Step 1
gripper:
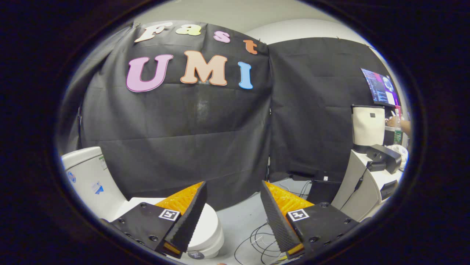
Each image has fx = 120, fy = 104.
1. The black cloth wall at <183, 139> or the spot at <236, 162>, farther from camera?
spot at <236, 162>
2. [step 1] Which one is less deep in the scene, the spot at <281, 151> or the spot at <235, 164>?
spot at <235, 164>
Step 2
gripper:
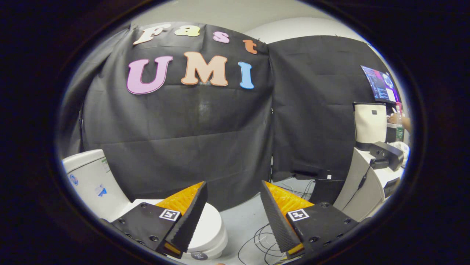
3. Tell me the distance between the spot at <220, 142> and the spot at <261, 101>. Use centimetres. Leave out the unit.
58.1
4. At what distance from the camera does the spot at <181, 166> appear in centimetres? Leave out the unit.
67.8
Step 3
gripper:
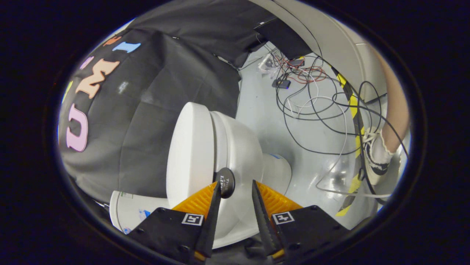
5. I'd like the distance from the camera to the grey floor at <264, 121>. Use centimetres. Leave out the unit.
63.1
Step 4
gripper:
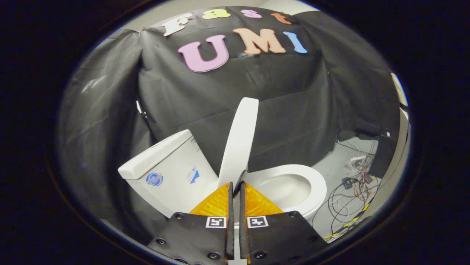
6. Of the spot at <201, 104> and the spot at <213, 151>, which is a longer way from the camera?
spot at <213, 151>
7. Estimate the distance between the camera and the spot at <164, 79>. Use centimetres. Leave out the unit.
55.9
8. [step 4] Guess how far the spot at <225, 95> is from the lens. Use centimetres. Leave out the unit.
67.0
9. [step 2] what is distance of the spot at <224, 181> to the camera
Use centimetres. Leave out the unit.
85.8
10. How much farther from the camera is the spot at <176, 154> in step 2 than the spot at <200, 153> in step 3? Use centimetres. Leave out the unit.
50.6
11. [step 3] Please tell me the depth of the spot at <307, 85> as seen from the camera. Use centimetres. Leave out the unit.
43.4
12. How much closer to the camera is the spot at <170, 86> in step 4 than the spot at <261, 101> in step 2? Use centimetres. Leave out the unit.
46.5
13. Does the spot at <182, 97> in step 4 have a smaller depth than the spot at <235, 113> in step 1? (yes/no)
Yes.
